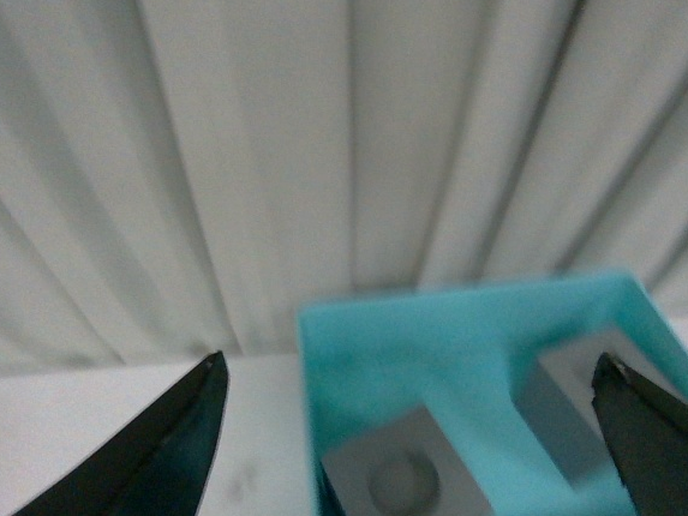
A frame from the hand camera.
The distance from the surface at <324, 515> to the surface at <303, 54> is 324 mm.
Of the surface at <234, 510> and the surface at <303, 54>, the lower depth value goes to the surface at <303, 54>.
Straight-line distance, the surface at <513, 76> to the surface at <145, 276>: 301 mm.
From where the picture was taken, the surface at <624, 46> is about 260 mm away.
The surface at <145, 276> sits deeper in the scene than the surface at <513, 76>, by 112 mm.
Measured point to point, the surface at <234, 510> and the surface at <1, 469> are 210 mm apart.
Comparing the surface at <1, 469> with the surface at <324, 515>, the object at greater depth is the surface at <1, 469>.
